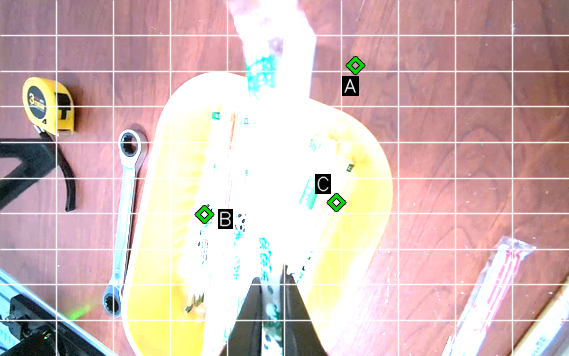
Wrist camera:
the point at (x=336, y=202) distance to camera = 172 mm.
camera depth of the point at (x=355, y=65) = 166 mm.
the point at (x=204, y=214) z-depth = 196 mm.
